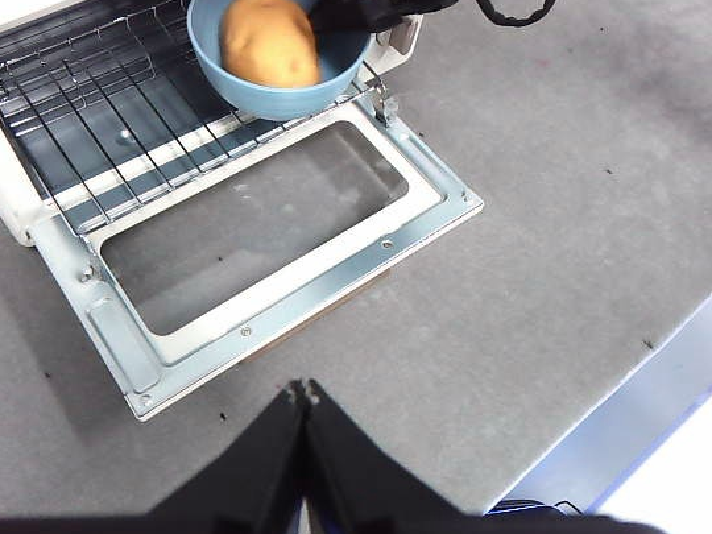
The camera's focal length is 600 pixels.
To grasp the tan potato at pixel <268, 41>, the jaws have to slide left.
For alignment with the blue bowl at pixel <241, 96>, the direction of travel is left.
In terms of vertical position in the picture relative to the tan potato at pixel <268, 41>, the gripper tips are further down.
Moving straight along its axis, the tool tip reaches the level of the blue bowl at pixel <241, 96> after 0.299 m.
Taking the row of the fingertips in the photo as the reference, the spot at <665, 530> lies below it.
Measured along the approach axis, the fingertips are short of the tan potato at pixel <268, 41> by 0.299 m.
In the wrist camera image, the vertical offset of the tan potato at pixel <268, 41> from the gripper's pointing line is 0.079 m up.
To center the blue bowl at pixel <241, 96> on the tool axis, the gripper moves 0.040 m left and 0.046 m up.
